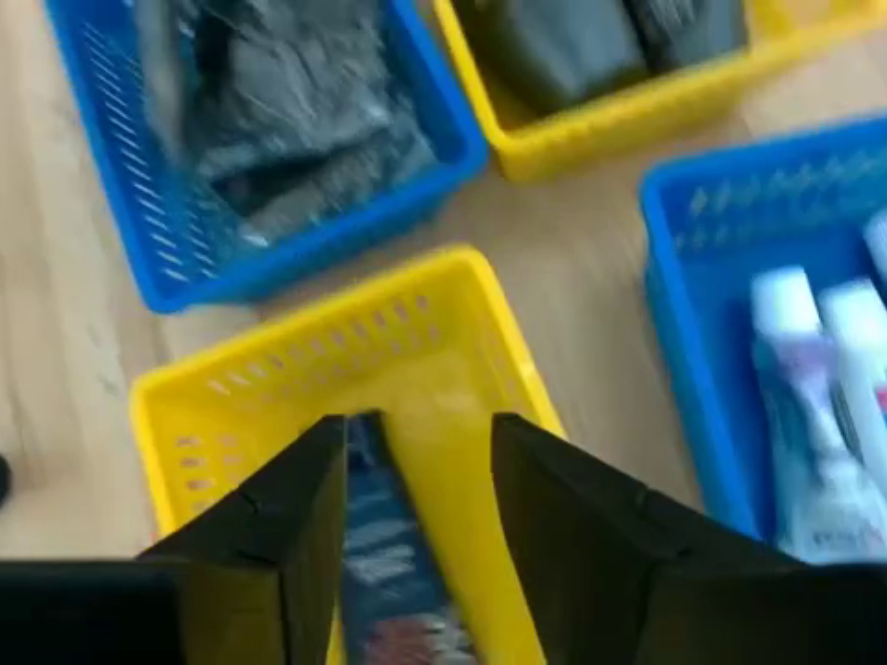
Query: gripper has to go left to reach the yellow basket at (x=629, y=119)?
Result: no
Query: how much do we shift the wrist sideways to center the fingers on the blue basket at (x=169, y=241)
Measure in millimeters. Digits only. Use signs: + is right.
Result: -78
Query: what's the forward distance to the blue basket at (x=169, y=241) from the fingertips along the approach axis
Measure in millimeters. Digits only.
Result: 112
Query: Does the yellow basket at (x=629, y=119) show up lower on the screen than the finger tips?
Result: no
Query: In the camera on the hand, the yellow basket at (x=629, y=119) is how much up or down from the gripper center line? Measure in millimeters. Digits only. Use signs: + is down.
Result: -54
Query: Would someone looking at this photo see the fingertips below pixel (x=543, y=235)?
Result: yes
